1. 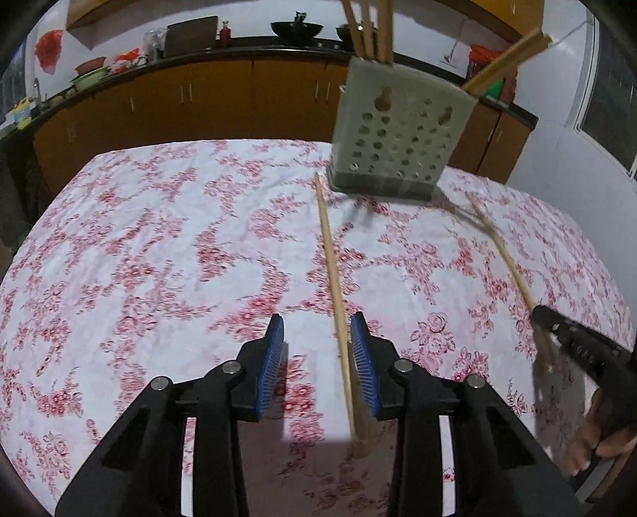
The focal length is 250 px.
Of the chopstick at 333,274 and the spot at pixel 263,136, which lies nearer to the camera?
The chopstick at 333,274 is in front.
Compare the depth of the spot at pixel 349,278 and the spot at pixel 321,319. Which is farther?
The spot at pixel 349,278, it's more distant.
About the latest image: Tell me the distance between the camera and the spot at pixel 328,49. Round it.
Looks like 100 cm.
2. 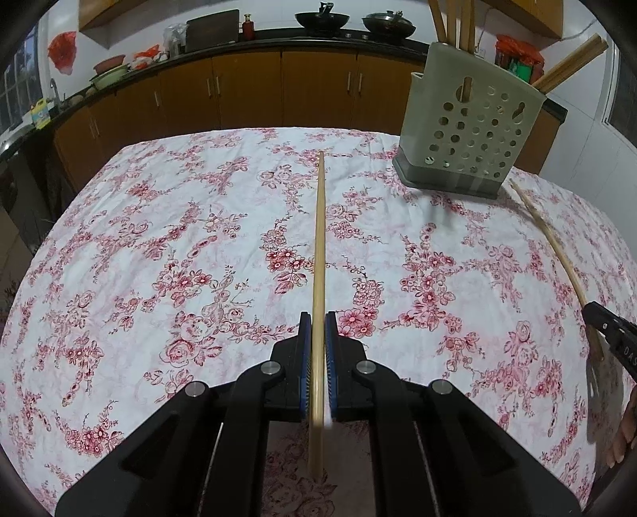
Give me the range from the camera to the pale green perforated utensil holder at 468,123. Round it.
Maybe 17 cm.
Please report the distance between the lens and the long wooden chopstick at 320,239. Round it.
Maybe 16 cm.
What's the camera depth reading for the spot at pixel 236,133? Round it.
Maybe 30 cm.
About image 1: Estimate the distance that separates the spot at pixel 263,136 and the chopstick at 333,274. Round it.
137 cm
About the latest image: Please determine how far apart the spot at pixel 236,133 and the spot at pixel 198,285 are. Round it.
Just about 25 cm.
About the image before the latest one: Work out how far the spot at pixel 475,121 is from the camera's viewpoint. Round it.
About 118 cm.
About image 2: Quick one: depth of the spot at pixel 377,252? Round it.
Around 17 cm.
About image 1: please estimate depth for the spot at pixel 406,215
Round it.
25 cm, roughly.
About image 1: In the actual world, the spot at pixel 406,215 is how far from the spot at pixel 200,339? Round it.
23 cm
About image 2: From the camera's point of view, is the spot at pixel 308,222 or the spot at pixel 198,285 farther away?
I'd go with the spot at pixel 308,222.
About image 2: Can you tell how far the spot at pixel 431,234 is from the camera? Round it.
The depth is 18 cm.
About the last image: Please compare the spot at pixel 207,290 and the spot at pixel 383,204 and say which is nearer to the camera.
The spot at pixel 207,290 is closer.
